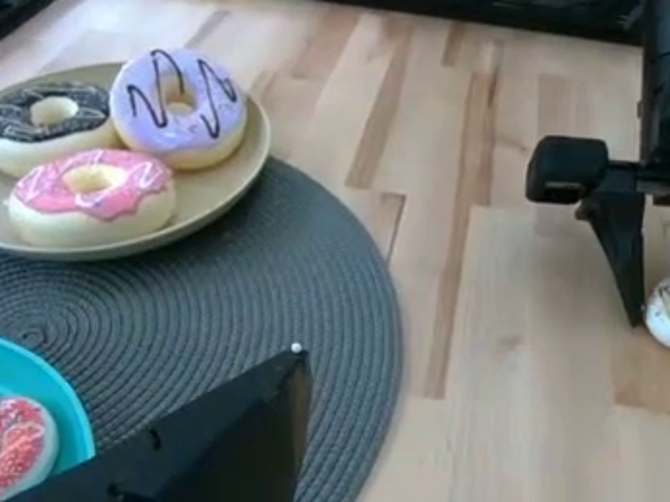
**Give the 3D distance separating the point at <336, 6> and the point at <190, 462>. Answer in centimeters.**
approx. 62.2cm

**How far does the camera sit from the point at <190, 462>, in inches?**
approx. 2.7in

